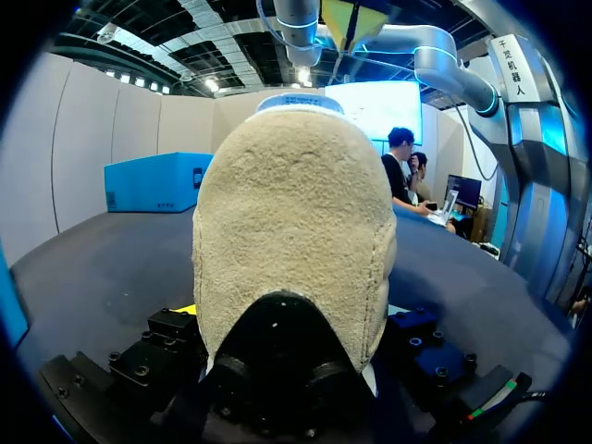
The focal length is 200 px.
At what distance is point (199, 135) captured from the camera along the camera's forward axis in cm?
229.5

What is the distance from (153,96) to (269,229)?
2813 mm

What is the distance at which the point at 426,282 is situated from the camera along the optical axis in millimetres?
176

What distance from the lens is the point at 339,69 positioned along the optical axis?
304.4 cm

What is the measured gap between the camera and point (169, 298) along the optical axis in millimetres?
137

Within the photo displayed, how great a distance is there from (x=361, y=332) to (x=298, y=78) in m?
4.949

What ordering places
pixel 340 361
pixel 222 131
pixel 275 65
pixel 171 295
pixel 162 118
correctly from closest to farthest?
1. pixel 340 361
2. pixel 171 295
3. pixel 162 118
4. pixel 222 131
5. pixel 275 65

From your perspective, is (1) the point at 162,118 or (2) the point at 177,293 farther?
(1) the point at 162,118

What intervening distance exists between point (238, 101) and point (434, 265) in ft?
9.290

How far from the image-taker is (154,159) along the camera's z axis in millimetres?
352

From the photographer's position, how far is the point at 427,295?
0.154 meters

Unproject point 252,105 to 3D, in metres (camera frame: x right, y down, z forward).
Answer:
(-0.554, -1.589, 2.185)

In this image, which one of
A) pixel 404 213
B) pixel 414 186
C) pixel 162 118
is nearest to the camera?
pixel 404 213

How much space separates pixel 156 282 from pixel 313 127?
0.194 m

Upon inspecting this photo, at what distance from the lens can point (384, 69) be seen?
2269mm

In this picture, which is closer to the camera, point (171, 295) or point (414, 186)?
point (171, 295)

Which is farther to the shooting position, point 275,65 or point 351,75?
point 275,65

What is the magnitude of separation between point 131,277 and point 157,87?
461.3 centimetres

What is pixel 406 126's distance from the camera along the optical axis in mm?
1424

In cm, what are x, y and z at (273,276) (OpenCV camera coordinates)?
(-0.6, 1.4, 5.3)

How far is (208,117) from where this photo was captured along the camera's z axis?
2.283m

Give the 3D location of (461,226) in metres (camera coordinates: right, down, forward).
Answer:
(1.922, -0.004, 1.643)

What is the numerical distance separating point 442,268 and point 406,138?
4.653ft
